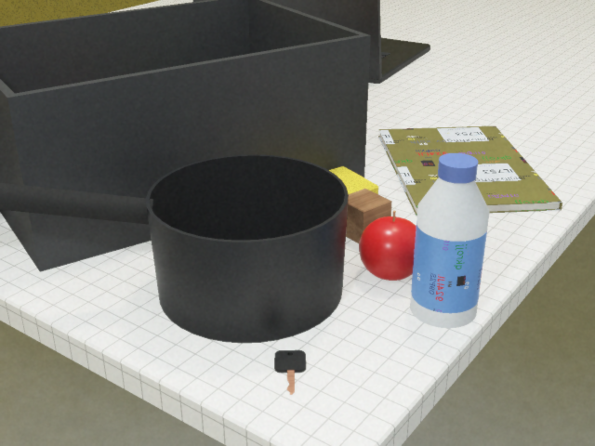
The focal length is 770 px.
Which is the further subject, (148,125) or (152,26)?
(152,26)

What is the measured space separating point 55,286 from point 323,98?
33.5 cm

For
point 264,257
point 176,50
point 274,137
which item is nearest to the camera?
point 264,257

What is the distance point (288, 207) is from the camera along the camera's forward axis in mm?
736

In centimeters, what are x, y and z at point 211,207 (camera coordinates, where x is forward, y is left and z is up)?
(73.2, 8.2, 1.5)

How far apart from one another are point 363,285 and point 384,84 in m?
0.605

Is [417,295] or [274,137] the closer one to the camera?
[417,295]

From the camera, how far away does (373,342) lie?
0.620 m

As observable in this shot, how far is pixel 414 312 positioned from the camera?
0.652 m

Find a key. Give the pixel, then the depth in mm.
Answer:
(290,365), 589 mm

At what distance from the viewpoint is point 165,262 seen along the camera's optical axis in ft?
2.026

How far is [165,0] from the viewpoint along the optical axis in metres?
1.801

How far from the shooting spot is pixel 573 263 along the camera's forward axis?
241.0 cm

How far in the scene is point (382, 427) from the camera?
533 millimetres

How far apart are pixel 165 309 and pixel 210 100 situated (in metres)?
0.216

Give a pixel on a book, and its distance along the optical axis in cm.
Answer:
(495, 171), 89.5 cm

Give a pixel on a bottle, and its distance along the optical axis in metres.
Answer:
(450, 245), 0.601 metres

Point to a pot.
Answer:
(230, 271)

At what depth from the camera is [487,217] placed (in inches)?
23.79

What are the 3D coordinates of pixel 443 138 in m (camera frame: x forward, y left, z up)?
(0.987, -0.188, 0.108)

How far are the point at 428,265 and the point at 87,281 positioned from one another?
0.310 metres
